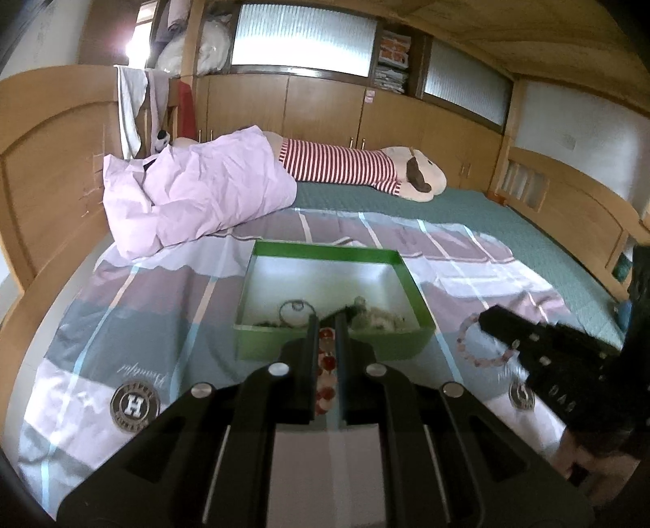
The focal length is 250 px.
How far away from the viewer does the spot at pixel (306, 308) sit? Looks like 42.1 cm.
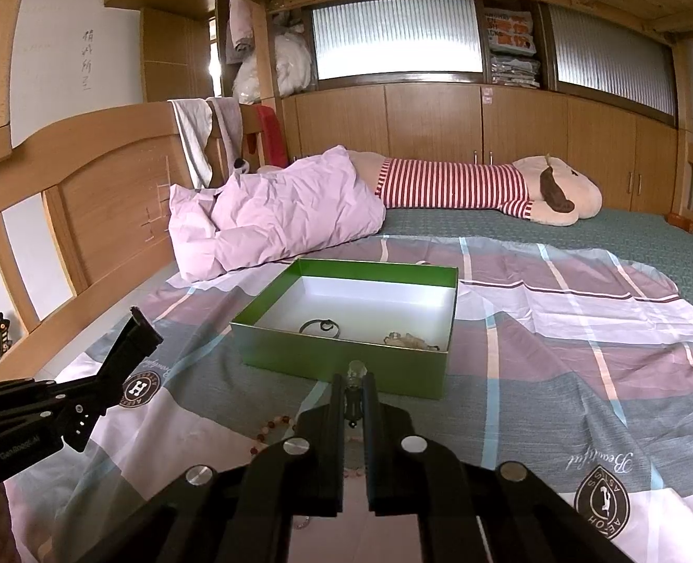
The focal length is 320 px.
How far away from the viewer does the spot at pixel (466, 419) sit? Looks like 30.9 cm.
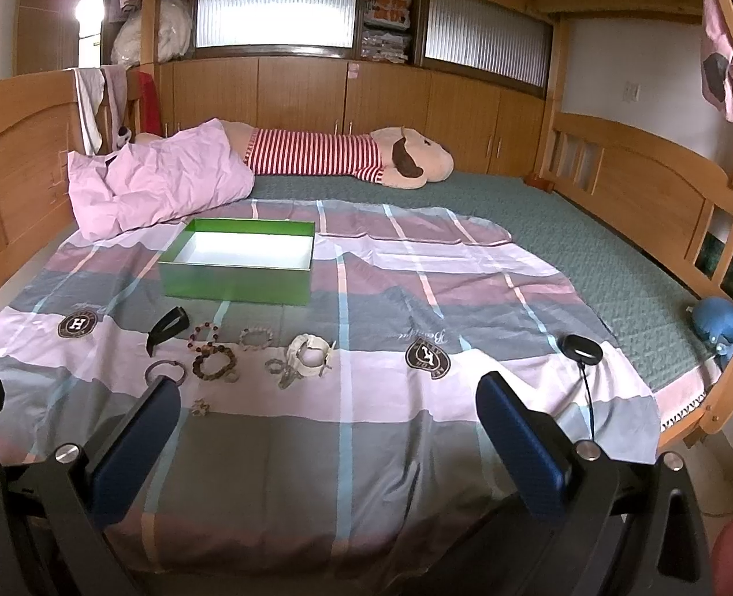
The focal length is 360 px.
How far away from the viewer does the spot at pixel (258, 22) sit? Looks like 115.6 cm.
